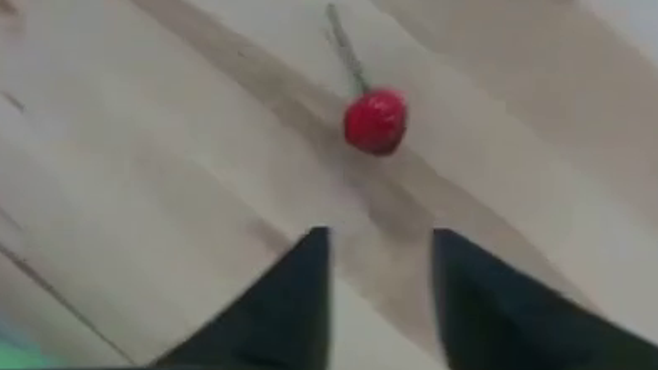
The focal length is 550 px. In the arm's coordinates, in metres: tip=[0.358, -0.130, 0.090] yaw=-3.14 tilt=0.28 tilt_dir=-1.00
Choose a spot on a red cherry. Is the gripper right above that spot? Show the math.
Red cherry: at (375, 116)
Spot straight below the gripper: (411, 177)
Gap right in the picture ≈ -0.012 m
Gap up in the picture ≈ 0.023 m
Picture right, in the arm's axes = (cos(yaw), sin(yaw)) = (cos(-3.14), sin(-3.14)) = (-1.000, -0.002)
Picture up, in the arm's axes = (-sin(yaw), cos(yaw)) = (0.002, -1.000)
Move = gap right × picture right + gap up × picture up = -0.012 × (-1.000, -0.002) + 0.023 × (0.002, -1.000) = (0.012, -0.023) m
Target = tip + move = (0.358, -0.130) + (0.012, -0.023) = (0.370, -0.153) m
Distance to move = √(0.012² + (-0.023)²) = 0.026 m
Lined up (within 0.02 m)? 0.026 ≥ 0.02, so no
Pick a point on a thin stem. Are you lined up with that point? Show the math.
Thin stem: at (347, 52)
Spot straight below the gripper: (411, 177)
Gap right in the picture ≈ -0.024 m
Gap up in the picture ≈ 0.045 m
Picture right, in the arm's axes = (cos(yaw), sin(yaw)) = (cos(-3.14), sin(-3.14)) = (-1.000, -0.002)
Picture up, in the arm's axes = (-sin(yaw), cos(yaw)) = (0.002, -1.000)
Move = gap right × picture right + gap up × picture up = -0.024 × (-1.000, -0.002) + 0.045 × (0.002, -1.000) = (0.024, -0.045) m
Target = tip + move = (0.358, -0.130) + (0.024, -0.045) = (0.382, -0.175) m
Distance to move = √(0.024² + (-0.045)²) = 0.051 m
Lined up (within 0.02 m)? 0.051 ≥ 0.02, so no
